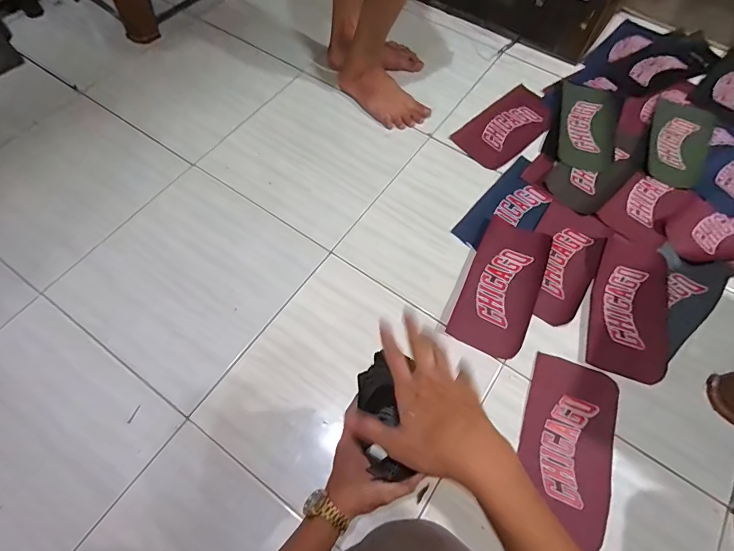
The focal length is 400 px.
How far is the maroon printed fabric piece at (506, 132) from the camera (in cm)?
99.8
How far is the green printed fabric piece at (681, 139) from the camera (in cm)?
98.7
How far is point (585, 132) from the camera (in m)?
0.99
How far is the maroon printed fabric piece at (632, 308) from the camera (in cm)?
78.0
